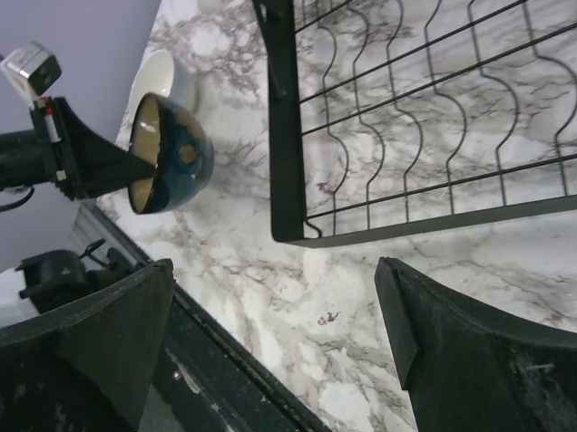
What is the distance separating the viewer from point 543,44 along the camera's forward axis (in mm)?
270

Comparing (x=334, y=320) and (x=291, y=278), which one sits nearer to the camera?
(x=334, y=320)

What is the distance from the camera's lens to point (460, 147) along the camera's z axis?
298 millimetres

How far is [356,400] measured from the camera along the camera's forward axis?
32.3 cm

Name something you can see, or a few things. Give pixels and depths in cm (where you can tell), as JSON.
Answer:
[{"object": "dark bowl", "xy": [175, 153], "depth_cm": 31.9}, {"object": "white bowl", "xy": [166, 76]}]

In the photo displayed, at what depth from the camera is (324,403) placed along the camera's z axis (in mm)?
343

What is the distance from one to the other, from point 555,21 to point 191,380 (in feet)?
1.744

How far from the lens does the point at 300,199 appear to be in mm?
353

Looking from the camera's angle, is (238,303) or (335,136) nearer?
(335,136)

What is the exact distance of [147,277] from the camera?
0.396 feet

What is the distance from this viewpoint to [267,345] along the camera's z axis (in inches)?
15.63

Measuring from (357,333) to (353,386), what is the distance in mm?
48

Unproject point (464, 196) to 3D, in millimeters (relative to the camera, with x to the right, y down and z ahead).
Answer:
(146, -16, 291)

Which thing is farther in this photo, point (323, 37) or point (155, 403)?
point (155, 403)

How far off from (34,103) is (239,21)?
298mm

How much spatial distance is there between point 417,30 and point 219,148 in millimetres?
288

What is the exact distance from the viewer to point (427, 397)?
0.098 metres

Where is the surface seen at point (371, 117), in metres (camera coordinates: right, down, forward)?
(0.083, -0.099, 0.356)
